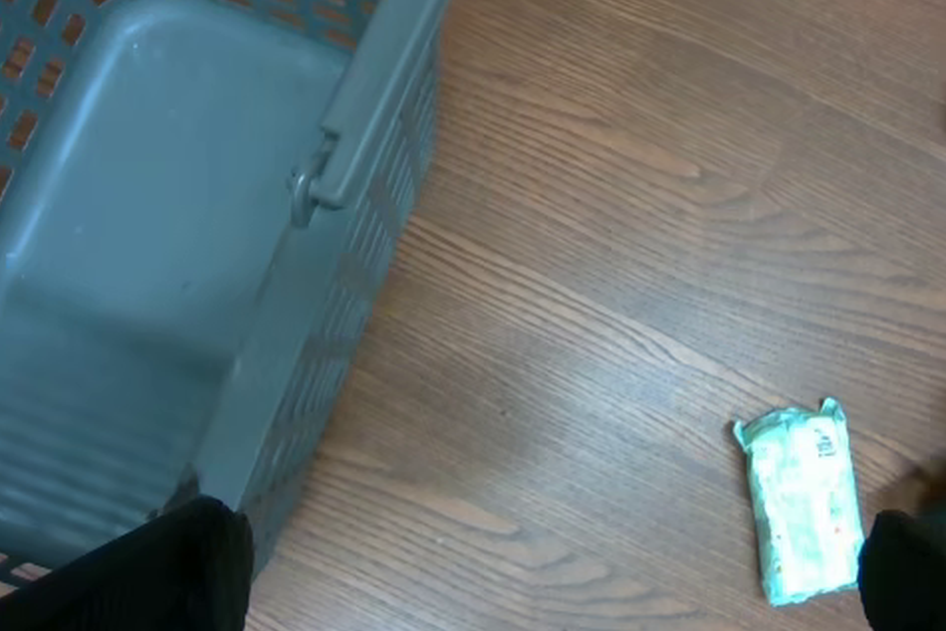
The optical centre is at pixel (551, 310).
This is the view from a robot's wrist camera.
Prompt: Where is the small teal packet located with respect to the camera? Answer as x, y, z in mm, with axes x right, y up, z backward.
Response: (161, -86, -428)

